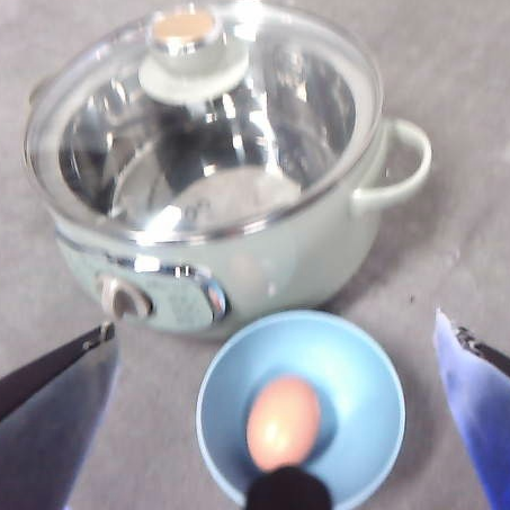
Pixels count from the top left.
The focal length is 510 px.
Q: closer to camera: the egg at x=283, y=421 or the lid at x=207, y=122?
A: the egg
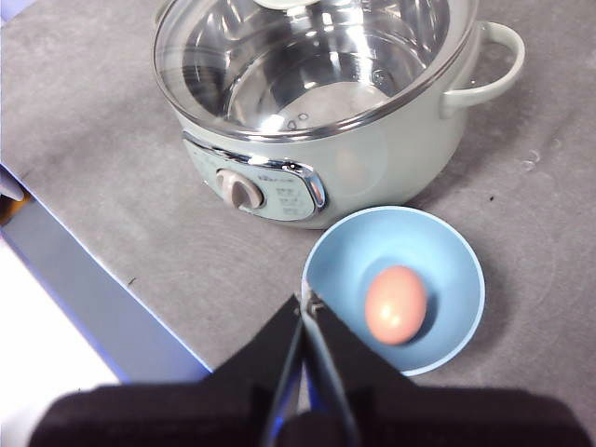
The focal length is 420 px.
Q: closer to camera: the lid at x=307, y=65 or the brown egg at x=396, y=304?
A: the brown egg
